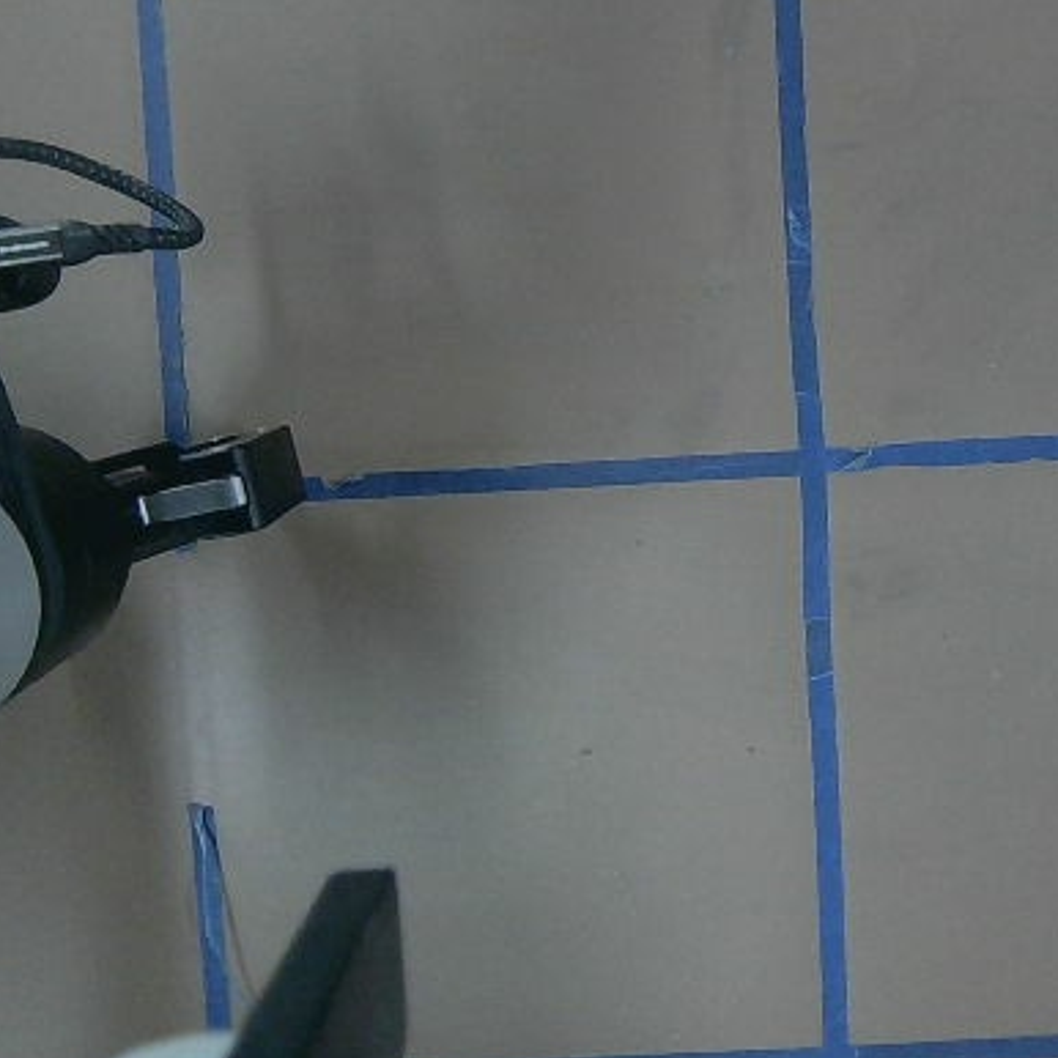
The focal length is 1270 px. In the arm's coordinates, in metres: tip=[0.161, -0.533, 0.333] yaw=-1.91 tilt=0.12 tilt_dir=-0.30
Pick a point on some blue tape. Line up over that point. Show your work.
Blue tape: pixel (206, 856)
Where the gripper would land: (724, 587)
Offset right in the image: about -0.208 m
Offset up in the image: about -0.104 m
Image right, in the arm's axes = (cos(yaw), sin(yaw)) = (cos(-1.91), sin(-1.91)) = (-0.333, -0.943)
Image up, in the arm's axes = (-sin(yaw), cos(yaw)) = (0.943, -0.333)
Move = offset right * image right + offset up * image up = -0.208 * (-0.333, -0.943) + (-0.104) * (0.943, -0.333) = (-0.029, 0.231) m
Target = tip + move = (0.161, -0.533) + (-0.029, 0.231) = (0.132, -0.302) m
Length of the move = sqrt((-0.029)^2 + 0.231^2) = 0.233 m
Already lined up (within 0.02 m)? 0.233 >= 0.02, so no
